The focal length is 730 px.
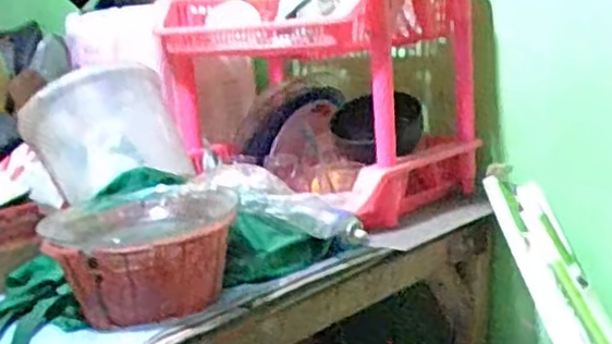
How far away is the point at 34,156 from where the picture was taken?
104.2 centimetres

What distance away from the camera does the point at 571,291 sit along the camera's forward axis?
1034mm

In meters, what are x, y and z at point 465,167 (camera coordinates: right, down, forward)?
(0.259, -0.008, 1.160)

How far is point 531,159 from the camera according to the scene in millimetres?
1128

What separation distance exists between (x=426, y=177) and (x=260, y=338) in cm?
42.7

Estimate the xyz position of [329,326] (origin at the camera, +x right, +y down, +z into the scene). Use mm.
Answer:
(31, 200, 948)

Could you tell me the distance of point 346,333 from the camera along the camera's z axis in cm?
98.6

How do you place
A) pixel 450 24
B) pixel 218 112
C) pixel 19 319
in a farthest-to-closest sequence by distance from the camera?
pixel 218 112 → pixel 450 24 → pixel 19 319

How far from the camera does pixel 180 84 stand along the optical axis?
4.047 ft

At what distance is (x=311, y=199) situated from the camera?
2.937ft

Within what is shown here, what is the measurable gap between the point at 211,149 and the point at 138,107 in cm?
17.8

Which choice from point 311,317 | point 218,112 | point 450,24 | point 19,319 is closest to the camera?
point 19,319

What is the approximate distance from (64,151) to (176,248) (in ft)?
1.234

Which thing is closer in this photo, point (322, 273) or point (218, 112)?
point (322, 273)

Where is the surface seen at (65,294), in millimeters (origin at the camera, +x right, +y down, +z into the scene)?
(-261, 134, 829)

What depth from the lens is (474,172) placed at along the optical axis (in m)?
1.169

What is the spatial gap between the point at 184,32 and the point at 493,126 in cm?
52.0

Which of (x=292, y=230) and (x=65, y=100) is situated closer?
(x=292, y=230)

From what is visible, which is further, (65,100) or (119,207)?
(65,100)

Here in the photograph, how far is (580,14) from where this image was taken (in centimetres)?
104.5

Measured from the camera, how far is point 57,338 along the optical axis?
763 mm

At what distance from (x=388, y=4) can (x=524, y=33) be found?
259 mm

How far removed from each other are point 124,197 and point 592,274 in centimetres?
70.5
